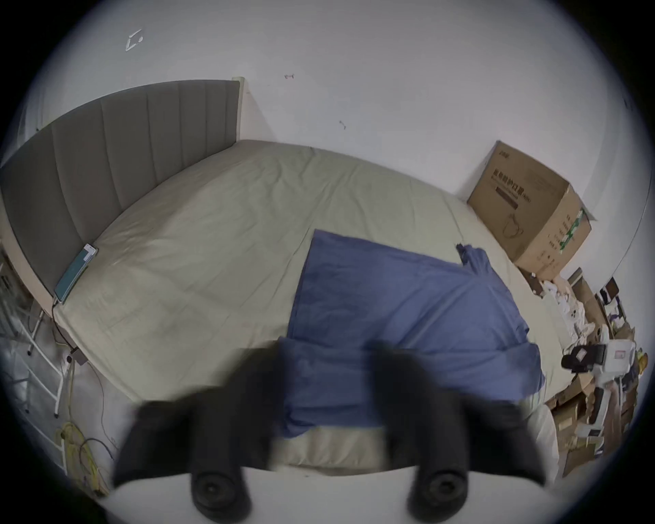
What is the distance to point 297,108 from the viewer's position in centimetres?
81.4

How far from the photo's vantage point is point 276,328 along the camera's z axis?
25.8 centimetres

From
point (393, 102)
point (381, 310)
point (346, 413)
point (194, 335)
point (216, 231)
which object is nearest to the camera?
point (346, 413)

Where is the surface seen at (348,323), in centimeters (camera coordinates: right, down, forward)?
(3.1, 9.3, 28.5)

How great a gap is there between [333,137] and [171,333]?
1.092 meters

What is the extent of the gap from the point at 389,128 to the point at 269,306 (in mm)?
1058

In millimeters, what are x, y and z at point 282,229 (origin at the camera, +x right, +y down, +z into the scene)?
(-97, -74, 410)

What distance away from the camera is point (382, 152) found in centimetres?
95.0

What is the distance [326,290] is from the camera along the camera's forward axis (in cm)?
32.2

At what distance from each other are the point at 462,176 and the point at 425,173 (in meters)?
0.267

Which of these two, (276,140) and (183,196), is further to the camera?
(276,140)

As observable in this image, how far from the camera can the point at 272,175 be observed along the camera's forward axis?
23.30 inches

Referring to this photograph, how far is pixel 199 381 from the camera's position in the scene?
0.178 meters

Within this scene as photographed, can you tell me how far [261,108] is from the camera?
80.8cm

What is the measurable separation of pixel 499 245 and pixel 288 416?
42.78 inches

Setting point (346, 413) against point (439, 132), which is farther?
point (439, 132)

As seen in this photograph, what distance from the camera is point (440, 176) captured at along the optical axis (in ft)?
3.245

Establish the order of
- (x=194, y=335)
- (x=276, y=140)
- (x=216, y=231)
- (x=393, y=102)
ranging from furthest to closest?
(x=276, y=140) → (x=393, y=102) → (x=216, y=231) → (x=194, y=335)

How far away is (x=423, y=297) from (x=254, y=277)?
0.310m

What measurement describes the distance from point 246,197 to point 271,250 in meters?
0.215

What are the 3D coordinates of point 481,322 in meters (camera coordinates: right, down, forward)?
(0.347, 0.134, 0.335)

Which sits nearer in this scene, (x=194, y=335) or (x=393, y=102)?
(x=194, y=335)

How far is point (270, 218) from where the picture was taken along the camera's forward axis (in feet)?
1.400
